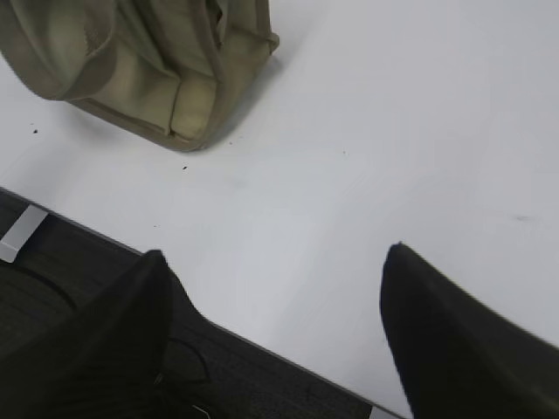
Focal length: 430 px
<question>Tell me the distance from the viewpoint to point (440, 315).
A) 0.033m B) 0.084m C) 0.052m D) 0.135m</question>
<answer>B) 0.084m</answer>
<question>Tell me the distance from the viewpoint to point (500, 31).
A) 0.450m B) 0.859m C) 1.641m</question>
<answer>A) 0.450m</answer>
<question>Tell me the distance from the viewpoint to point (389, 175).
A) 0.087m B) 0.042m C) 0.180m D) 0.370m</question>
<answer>D) 0.370m</answer>
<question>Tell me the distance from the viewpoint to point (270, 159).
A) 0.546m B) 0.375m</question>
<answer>B) 0.375m</answer>
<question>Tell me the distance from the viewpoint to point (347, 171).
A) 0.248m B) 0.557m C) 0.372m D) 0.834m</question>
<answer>C) 0.372m</answer>
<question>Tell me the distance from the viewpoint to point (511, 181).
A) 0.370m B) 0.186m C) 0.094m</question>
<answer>A) 0.370m</answer>
